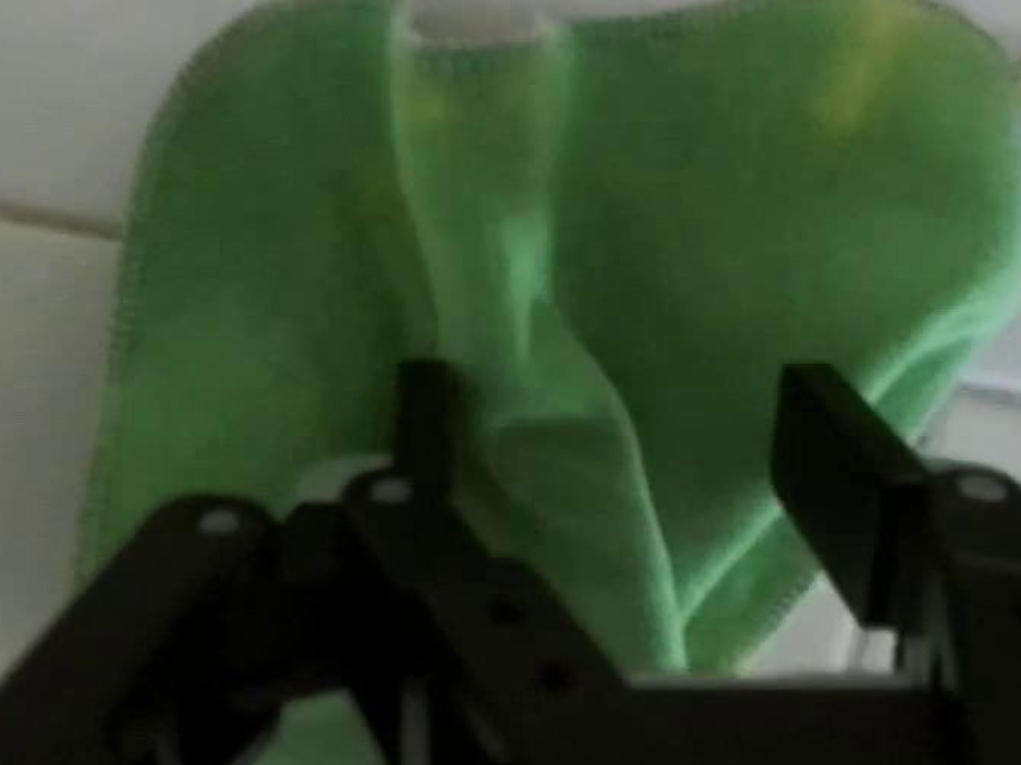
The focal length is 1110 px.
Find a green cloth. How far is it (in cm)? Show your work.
Position in the image: (626, 209)
Edges: (130, 227), (959, 365)
Span in the image = √((959 - 130)² + (365 - 227)²) = 840 px
Actual span ≈ 13.5 cm
Distance = focal length · actual span / span in the image = 1110 · 13.5 / 840 = 17.8 cm
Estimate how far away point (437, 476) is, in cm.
13.1
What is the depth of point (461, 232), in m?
0.17
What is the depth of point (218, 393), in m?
0.18
